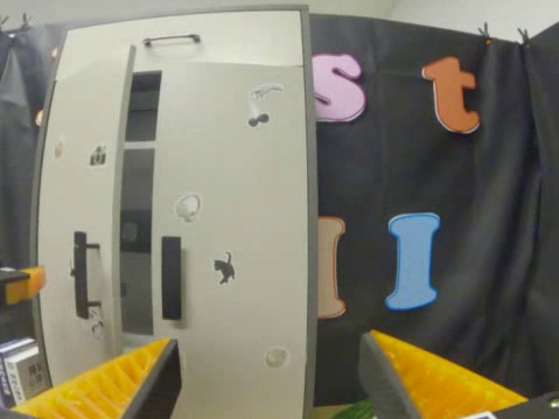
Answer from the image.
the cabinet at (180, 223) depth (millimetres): 601
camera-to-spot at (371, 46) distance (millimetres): 1029
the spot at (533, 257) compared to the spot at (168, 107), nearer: spot at (168, 107)
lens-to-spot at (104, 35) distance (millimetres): 633
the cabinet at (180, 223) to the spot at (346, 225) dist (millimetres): 526
